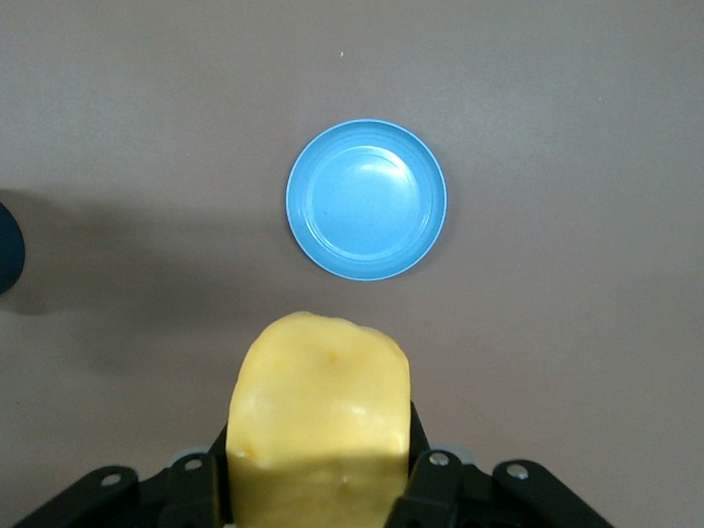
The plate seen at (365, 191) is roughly 198 mm across.
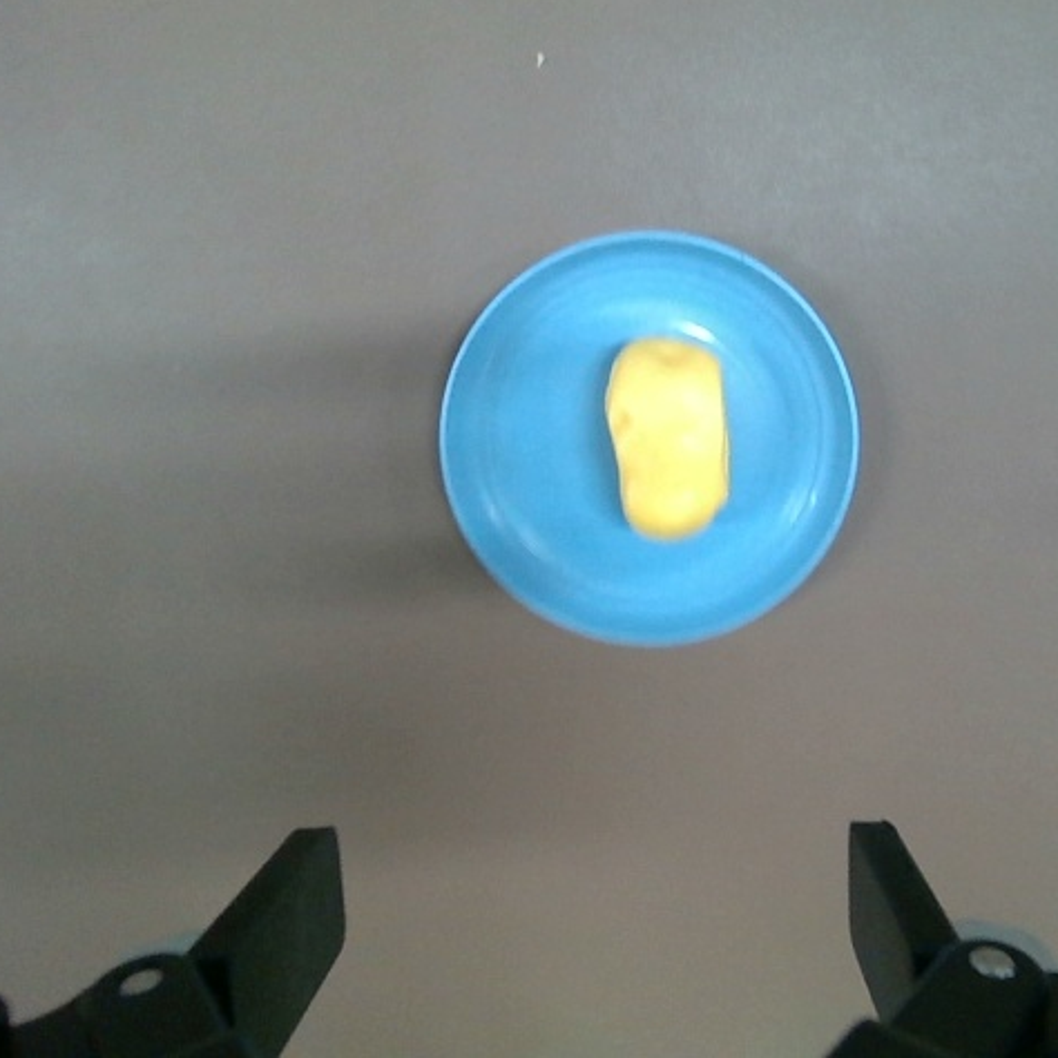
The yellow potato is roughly 50 mm across.
